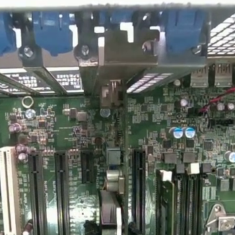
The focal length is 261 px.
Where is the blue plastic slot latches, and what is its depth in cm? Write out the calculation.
Position in the image: (50, 30)
Opposite edges: (34, 34), (71, 32)
Apparent span = √((71 - 34)² + (34 - 32)²) = 37 px
True span ≈ 1.2 cm
Depth = focal length · true span / apparent span = 261 · 1.2 / 37 = 8.5 cm
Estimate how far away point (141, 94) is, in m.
0.204
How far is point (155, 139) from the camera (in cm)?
20.8
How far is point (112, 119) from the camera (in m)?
0.206
